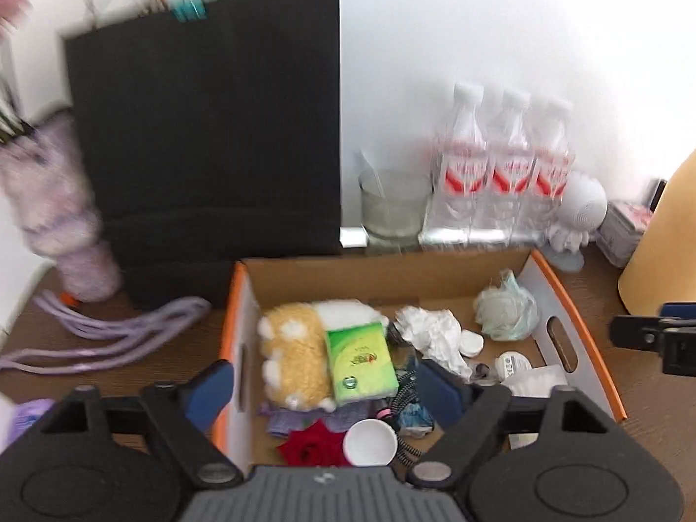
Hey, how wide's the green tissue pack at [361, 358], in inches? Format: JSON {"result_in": 2.0}
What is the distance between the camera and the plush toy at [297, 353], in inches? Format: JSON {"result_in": 11.6}
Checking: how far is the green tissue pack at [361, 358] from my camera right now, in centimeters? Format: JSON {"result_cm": 28.8}
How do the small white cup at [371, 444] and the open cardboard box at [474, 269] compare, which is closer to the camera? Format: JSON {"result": "small white cup"}
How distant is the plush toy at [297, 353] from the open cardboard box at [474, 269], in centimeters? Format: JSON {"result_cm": 21.4}
